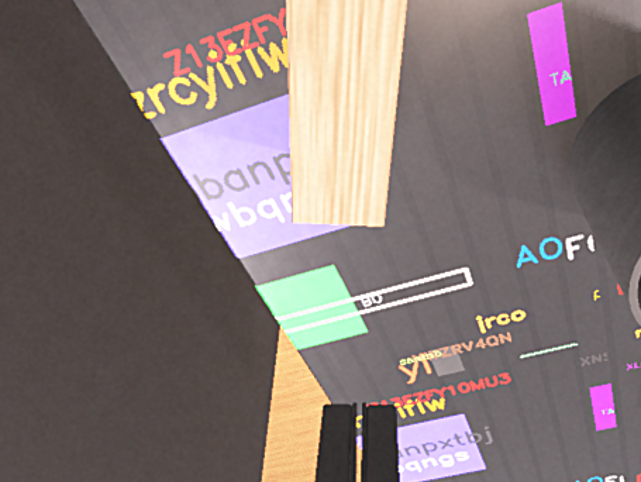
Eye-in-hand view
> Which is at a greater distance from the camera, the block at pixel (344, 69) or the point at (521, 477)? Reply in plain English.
My answer is the point at (521, 477).
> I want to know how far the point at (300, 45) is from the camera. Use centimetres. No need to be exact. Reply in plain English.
Maybe 19 centimetres.
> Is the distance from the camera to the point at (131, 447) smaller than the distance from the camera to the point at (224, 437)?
yep
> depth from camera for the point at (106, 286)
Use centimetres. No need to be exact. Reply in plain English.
Looks like 68 centimetres.
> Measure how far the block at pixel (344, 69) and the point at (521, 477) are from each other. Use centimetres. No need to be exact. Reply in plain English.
Roughly 37 centimetres in a straight line.
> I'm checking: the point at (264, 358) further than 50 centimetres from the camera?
yep
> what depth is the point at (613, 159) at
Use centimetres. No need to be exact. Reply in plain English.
Approximately 23 centimetres.
